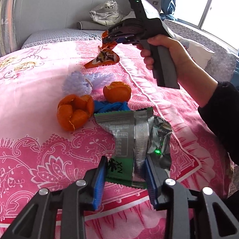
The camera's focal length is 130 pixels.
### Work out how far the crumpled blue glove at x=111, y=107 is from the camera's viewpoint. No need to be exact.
Approx. 19 centimeters

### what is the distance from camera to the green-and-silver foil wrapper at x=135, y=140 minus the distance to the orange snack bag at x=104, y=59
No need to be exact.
Approx. -18 centimeters

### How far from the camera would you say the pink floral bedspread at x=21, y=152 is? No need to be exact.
Approx. 14 centimeters

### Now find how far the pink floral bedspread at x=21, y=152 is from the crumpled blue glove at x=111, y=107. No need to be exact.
Approx. 15 centimeters

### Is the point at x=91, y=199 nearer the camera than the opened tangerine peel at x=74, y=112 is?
Yes

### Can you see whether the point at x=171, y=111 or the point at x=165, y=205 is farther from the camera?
The point at x=171, y=111

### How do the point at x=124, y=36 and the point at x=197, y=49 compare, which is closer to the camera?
The point at x=124, y=36

